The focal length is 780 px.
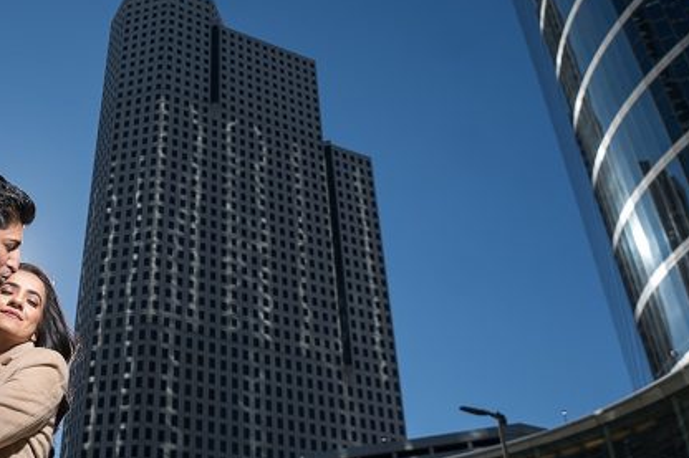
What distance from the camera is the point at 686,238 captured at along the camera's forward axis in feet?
103

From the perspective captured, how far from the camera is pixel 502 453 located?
2387 cm

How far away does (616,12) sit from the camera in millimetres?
35662

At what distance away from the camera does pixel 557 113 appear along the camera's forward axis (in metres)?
50.7

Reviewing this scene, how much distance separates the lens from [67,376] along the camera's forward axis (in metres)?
2.35

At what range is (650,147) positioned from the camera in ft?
112

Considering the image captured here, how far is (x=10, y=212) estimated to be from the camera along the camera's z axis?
242 cm
